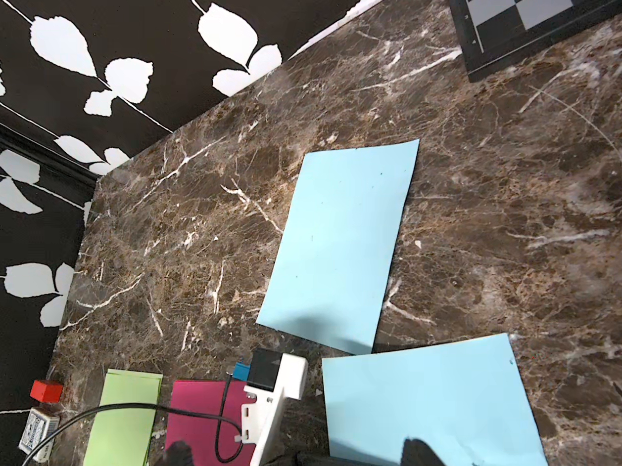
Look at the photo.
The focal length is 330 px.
I'm wondering how far the spot at pixel <491, 291> is from the spot at pixel <35, 172>. I need it in mm. Roughly is fine. Number only. 909
Please report the distance between the lens and the spot at pixel <137, 215>. I need it in mm. Roughly is fine. Number only. 631
distance from camera to the spot at pixel <491, 291>, in mm? Roughly is fine. Number only. 272
Depth estimate for the spot at pixel <191, 224>, please. I need it in mm. Roughly is fine. Number only. 525
How much distance separates the camera from the spot at pixel <35, 172>, in mm? Roughly is fine. Number only. 729
